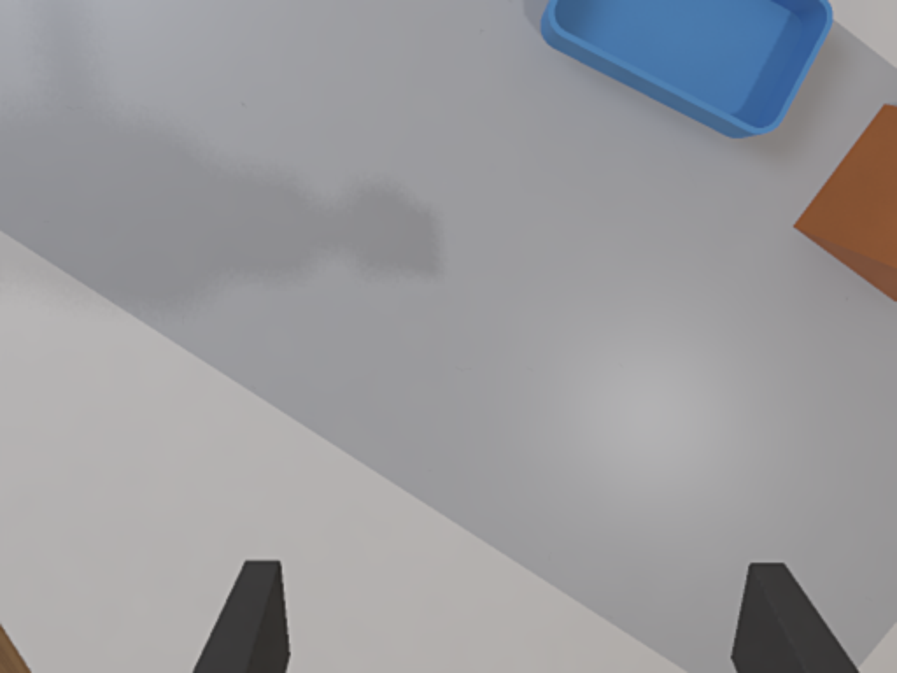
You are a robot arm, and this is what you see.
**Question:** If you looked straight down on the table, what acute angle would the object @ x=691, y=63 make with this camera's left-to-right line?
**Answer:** 25°.

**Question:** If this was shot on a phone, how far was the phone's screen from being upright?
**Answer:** 80°.

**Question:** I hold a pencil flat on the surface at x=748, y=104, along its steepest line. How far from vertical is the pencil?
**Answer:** 90°.

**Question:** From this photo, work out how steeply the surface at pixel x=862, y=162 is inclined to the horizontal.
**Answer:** 60°.

